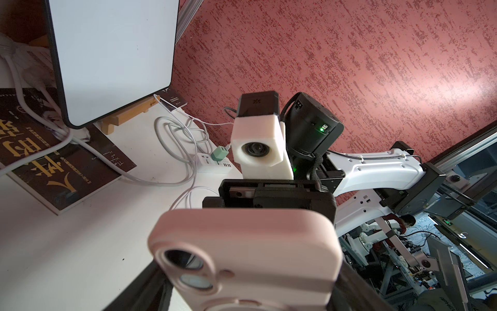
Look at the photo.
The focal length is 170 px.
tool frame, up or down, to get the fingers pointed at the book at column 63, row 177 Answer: down
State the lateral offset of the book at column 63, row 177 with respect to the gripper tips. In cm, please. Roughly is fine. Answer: left 28 cm
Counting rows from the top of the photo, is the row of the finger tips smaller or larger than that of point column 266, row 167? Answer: larger
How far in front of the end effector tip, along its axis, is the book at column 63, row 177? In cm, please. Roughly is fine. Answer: 16 cm
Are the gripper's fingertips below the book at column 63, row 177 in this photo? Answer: yes
